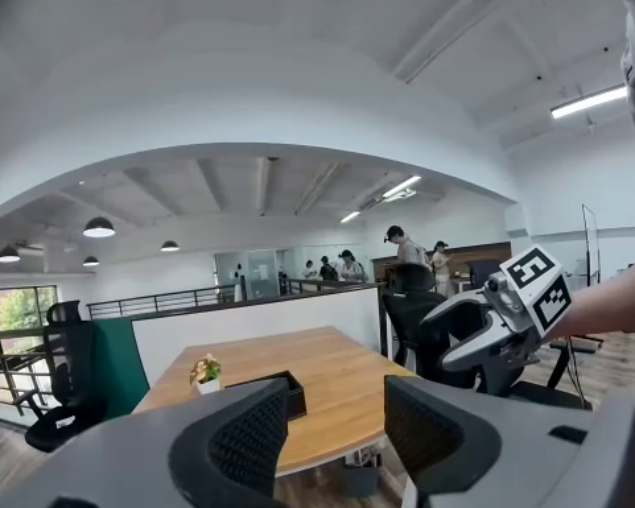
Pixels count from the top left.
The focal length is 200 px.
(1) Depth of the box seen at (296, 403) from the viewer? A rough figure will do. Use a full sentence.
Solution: The camera is separated from the box seen at (296, 403) by 45 cm.
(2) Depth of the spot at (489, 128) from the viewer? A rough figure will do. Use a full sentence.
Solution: The camera is separated from the spot at (489, 128) by 248 cm.
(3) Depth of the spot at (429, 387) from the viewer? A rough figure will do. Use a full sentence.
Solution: The camera is separated from the spot at (429, 387) by 8 cm.
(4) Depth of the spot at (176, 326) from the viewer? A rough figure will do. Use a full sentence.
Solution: The camera is separated from the spot at (176, 326) by 110 cm.
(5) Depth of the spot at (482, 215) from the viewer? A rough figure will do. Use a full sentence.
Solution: The camera is separated from the spot at (482, 215) by 356 cm.
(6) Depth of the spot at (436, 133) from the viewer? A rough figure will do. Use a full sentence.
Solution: The camera is separated from the spot at (436, 133) by 208 cm.
